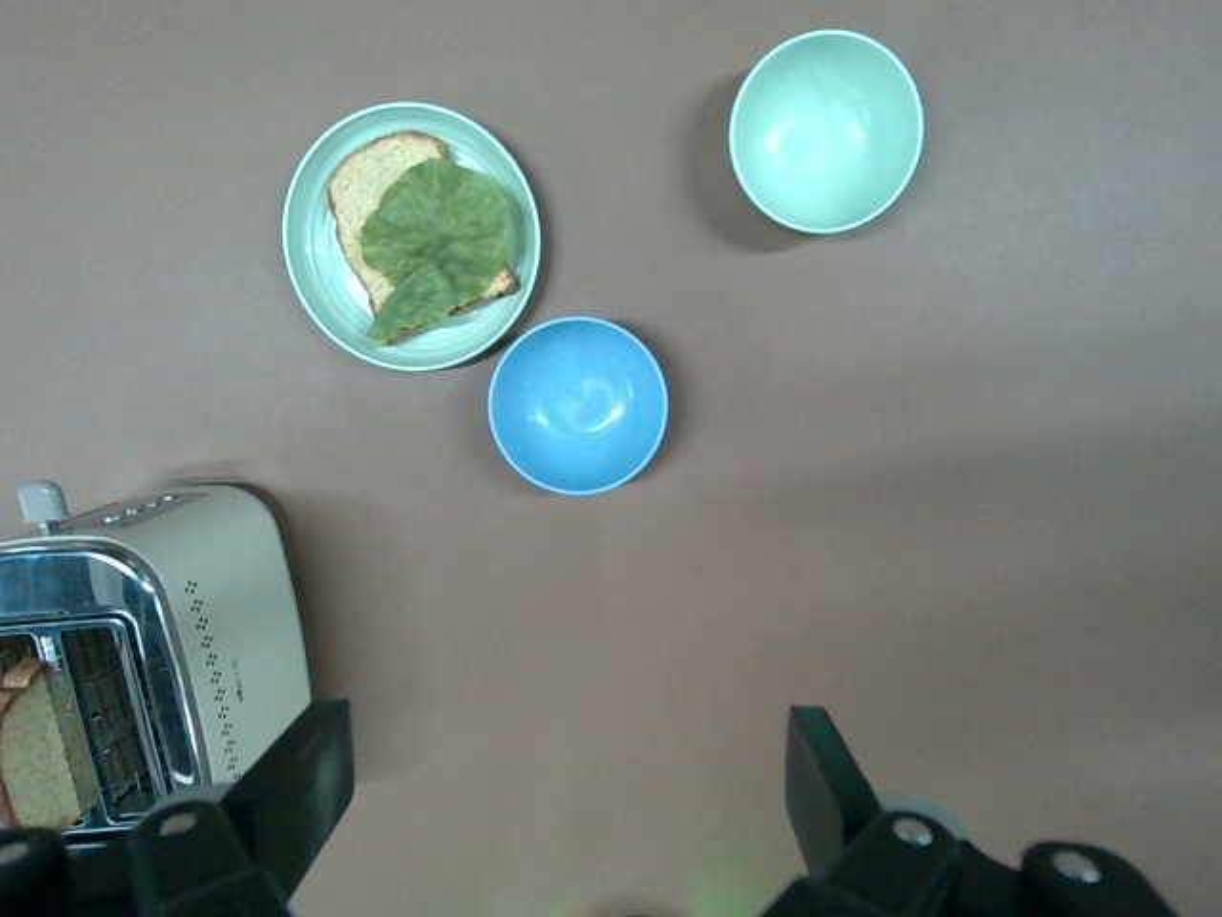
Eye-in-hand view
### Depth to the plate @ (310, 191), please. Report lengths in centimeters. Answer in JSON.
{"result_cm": 56.8}

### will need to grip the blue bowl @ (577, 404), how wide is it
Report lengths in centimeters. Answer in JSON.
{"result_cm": 13.8}

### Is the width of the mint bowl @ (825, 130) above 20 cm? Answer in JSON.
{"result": false}

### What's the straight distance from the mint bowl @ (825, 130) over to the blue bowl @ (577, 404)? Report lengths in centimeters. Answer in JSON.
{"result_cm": 28.0}

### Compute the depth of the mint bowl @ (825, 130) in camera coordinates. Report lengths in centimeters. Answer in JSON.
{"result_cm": 55.4}

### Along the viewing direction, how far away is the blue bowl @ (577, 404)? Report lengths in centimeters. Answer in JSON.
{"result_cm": 60.0}

